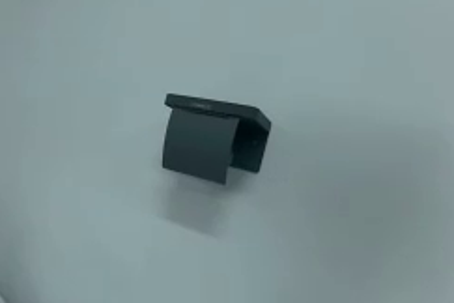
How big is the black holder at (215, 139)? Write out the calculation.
Real size ≈ 18.0 cm
Edges: (165, 134), (263, 149)
Size in the image = sqrt((263 - 165)^2 + (149 - 134)^2) = 99 px
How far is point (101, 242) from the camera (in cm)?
64.0
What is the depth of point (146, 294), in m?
0.590
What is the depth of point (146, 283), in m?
0.592
